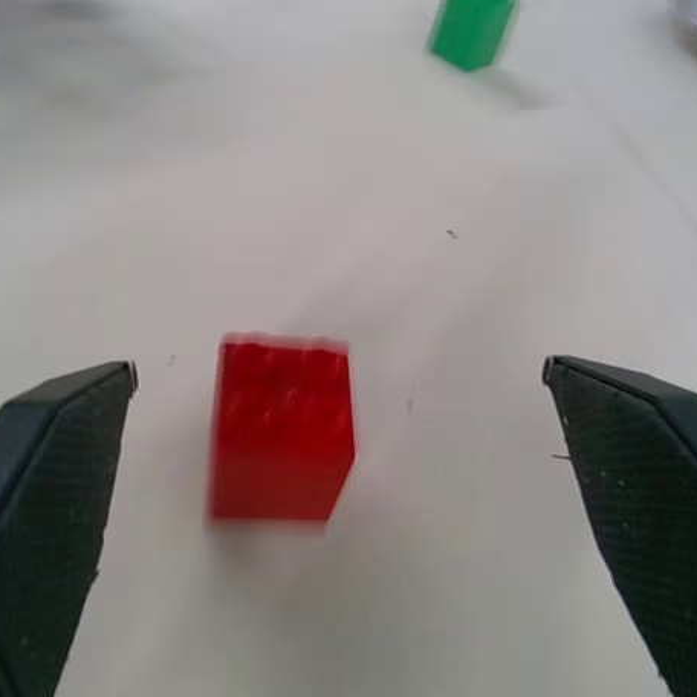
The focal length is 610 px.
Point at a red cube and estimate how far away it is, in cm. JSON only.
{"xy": [282, 427], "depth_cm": 13.2}
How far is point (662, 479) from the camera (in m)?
0.071
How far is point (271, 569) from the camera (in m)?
0.147
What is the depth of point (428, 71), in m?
0.360
